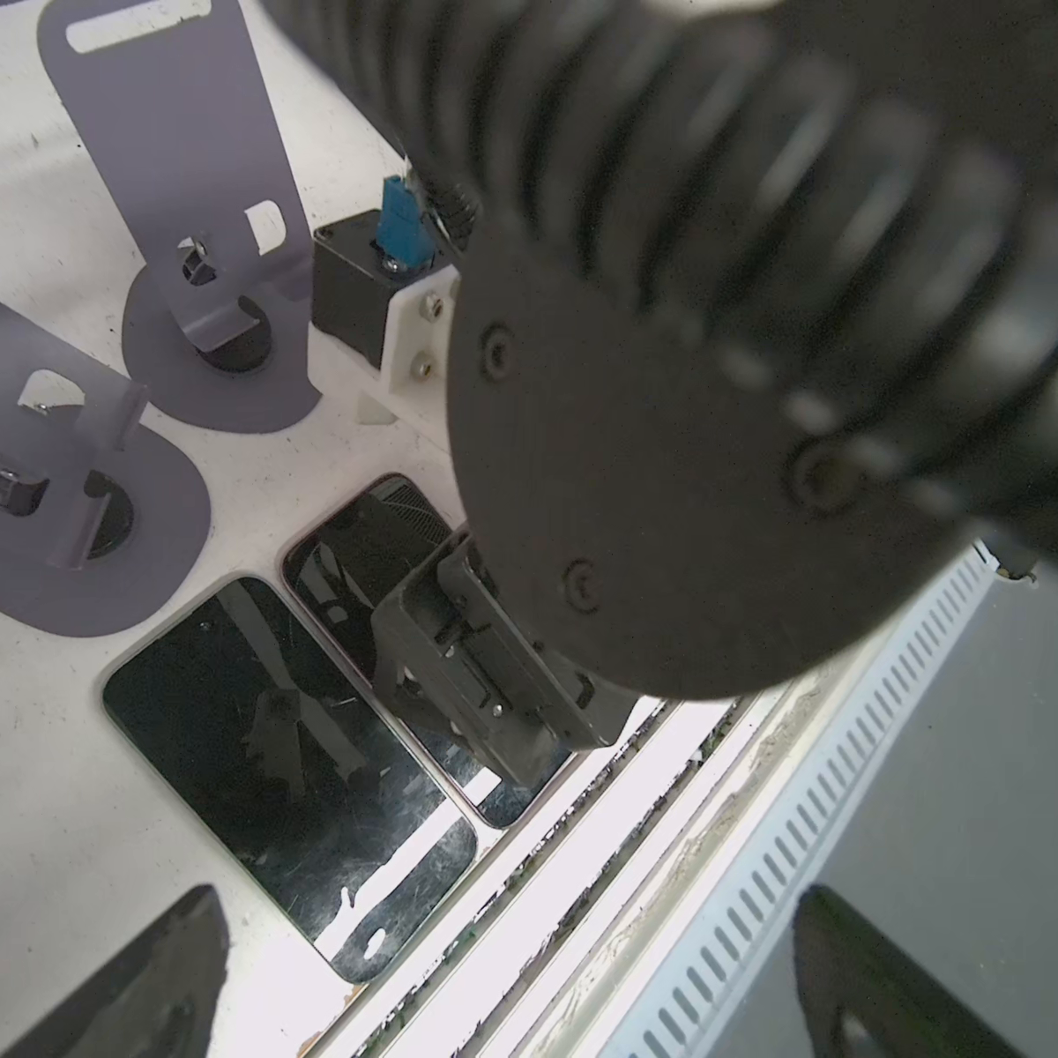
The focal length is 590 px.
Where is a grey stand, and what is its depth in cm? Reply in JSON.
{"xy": [166, 97], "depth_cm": 17.1}
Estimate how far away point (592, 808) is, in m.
0.279
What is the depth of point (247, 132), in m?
0.191
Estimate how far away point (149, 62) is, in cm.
16.4
